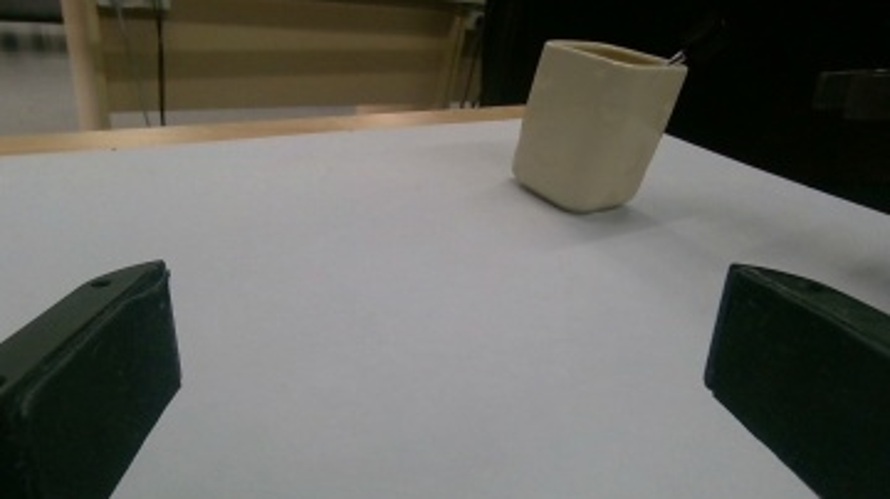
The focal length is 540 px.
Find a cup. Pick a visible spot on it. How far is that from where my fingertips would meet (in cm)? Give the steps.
Where the fingertips would meet: at (434, 304), depth: about 11.2 cm
Cup: at (597, 127), depth: about 35.8 cm
Ahead = object depth - fingertip depth = 35.8 - 11.2 = 24.6 cm
Right of the fingertips: about 13.3 cm
Down from the fingertips: about -10.5 cm
Total distance = sqrt(ahead^2 + right^2 + down^2) = sqrt(24.6^2 + 13.3^2 + (-10.5)^2) = 29.9 cm
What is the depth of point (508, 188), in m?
0.418
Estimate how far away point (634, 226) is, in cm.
39.0
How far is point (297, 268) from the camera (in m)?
0.285
